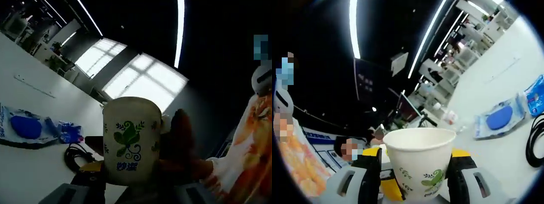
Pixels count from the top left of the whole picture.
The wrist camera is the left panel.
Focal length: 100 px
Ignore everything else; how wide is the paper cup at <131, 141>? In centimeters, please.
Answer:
5.7 cm
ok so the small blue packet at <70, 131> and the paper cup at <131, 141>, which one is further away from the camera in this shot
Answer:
The small blue packet
